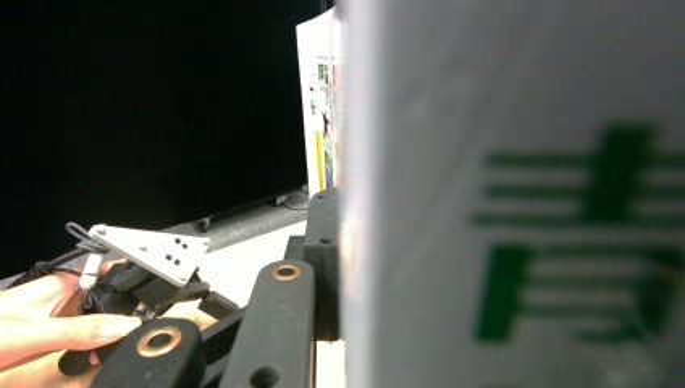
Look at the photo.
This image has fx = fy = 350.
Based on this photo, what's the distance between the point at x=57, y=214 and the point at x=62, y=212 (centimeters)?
1.3 centimeters
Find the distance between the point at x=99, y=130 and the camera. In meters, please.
1.069 meters
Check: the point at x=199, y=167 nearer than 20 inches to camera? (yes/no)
no
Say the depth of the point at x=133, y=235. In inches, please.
10.2 inches
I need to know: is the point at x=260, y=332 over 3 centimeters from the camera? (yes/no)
yes
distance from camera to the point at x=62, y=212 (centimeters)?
109.7 centimeters
